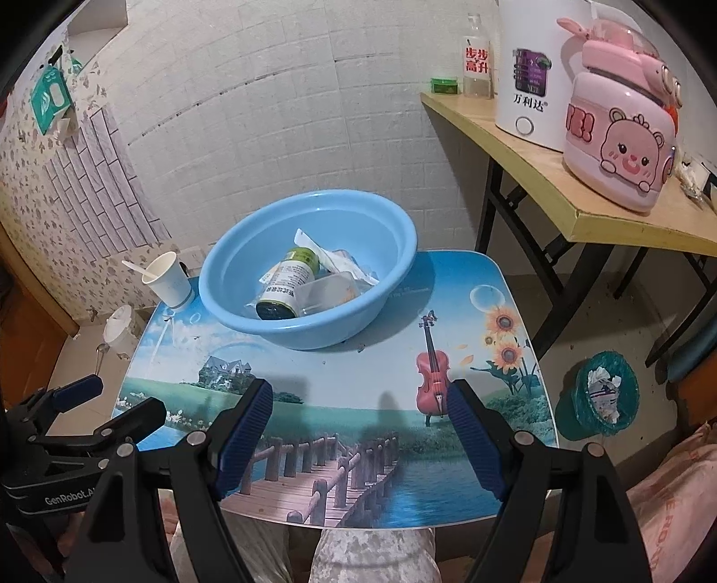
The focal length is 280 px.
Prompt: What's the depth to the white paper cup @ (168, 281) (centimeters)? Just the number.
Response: 34.5

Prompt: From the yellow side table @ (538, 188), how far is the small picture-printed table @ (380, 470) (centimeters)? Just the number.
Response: 27.7

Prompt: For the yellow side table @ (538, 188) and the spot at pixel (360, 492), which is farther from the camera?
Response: spot at pixel (360, 492)

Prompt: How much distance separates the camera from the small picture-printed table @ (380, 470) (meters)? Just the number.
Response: 0.217

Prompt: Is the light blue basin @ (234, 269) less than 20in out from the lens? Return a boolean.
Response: True

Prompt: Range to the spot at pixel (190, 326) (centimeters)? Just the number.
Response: 36.7

